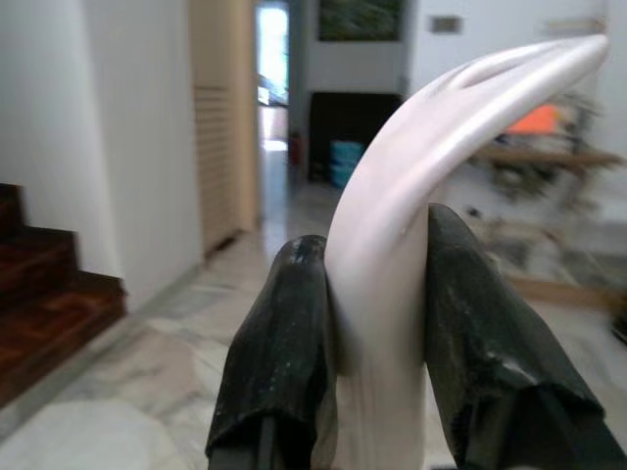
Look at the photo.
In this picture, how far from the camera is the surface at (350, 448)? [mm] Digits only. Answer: 89
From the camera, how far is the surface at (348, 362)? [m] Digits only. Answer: 0.079
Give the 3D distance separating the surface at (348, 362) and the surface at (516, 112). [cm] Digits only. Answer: 5.4
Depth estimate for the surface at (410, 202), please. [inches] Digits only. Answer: 2.5
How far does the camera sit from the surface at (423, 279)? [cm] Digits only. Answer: 7.3
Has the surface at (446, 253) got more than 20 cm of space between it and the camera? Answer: no
